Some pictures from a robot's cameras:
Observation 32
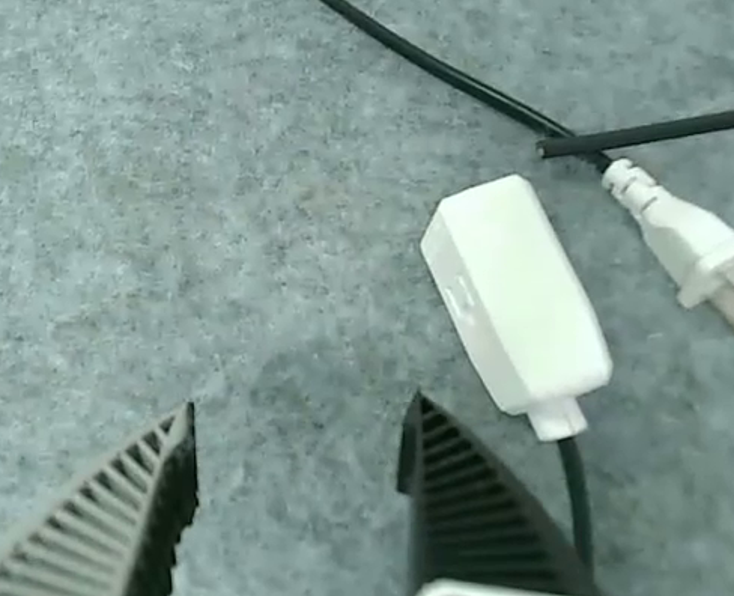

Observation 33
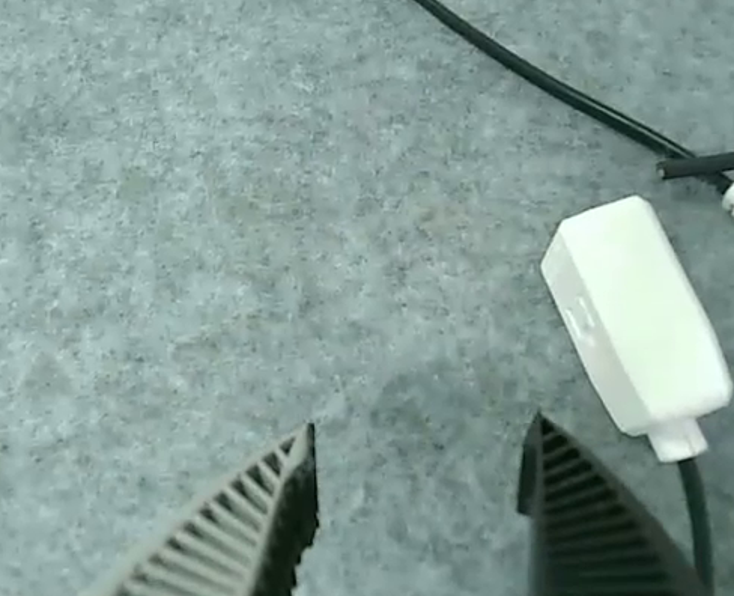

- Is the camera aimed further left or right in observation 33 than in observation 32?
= left
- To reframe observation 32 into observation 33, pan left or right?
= left
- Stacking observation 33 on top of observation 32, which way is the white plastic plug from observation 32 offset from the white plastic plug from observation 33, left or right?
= left
